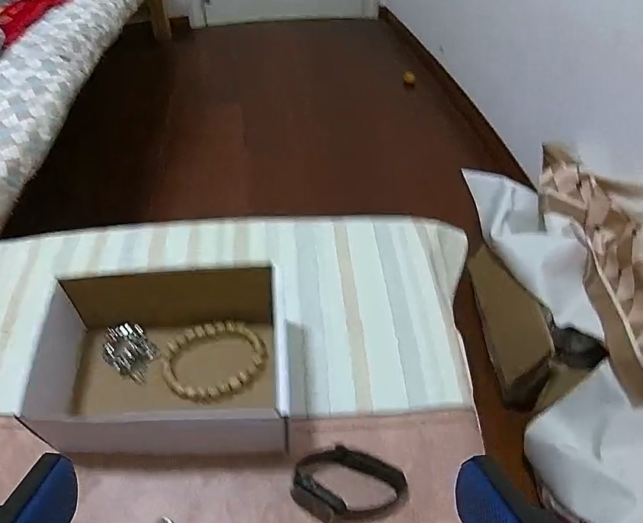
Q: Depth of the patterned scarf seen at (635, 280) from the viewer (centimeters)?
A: 65.7 cm or so.
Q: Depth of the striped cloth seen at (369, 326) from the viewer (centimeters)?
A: 39.4 cm or so.
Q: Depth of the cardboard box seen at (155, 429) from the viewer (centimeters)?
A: 26.7 cm or so.
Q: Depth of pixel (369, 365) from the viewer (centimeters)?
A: 36.8 cm or so.
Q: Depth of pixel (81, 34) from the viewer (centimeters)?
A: 94.0 cm or so.
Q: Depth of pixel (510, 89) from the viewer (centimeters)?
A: 121.4 cm or so.
